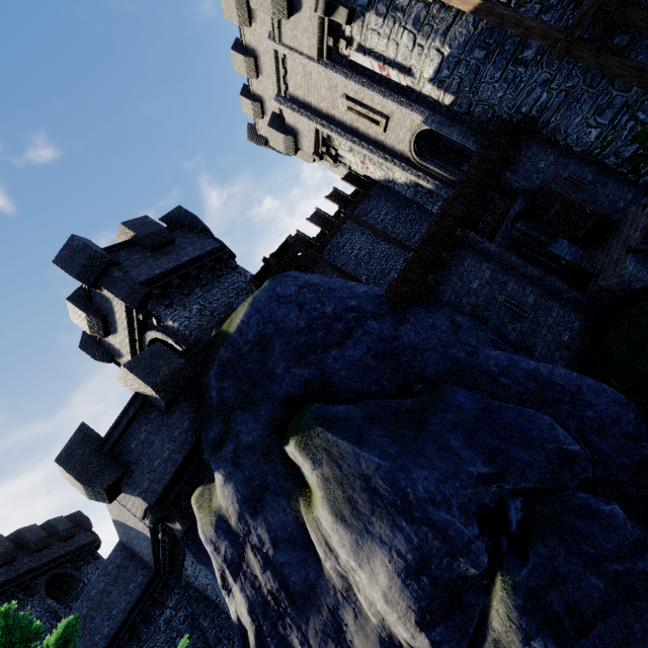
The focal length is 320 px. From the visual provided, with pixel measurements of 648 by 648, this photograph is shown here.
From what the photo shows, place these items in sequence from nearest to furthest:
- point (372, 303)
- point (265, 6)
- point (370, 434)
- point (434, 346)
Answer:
point (370, 434), point (434, 346), point (372, 303), point (265, 6)

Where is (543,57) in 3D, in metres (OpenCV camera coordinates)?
(7.63, -9.28, 11.27)

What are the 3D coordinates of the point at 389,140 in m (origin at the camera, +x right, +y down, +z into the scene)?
(3.29, -9.26, 16.33)

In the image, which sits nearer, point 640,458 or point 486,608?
point 486,608

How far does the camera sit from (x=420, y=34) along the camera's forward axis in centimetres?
1230

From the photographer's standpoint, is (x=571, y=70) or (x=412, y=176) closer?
(x=571, y=70)

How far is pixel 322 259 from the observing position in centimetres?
1415

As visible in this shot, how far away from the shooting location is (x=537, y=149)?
12219mm

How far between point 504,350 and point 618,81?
33.7 ft

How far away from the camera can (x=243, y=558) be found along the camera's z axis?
7.26 m

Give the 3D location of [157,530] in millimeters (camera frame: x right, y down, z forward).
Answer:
(-5864, 7254, 11406)

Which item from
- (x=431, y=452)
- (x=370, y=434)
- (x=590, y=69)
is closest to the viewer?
(x=431, y=452)

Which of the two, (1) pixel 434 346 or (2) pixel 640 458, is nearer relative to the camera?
(2) pixel 640 458

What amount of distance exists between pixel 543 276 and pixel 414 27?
10573 mm

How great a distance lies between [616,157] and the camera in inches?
459

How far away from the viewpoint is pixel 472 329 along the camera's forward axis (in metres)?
8.82

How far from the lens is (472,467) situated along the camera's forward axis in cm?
553

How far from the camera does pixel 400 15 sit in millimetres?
12336

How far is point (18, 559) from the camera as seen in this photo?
1895 cm

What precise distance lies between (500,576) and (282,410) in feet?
17.4

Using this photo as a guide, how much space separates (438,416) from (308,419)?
269 centimetres

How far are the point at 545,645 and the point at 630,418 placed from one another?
15.2 feet

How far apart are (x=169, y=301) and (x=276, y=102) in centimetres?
1280
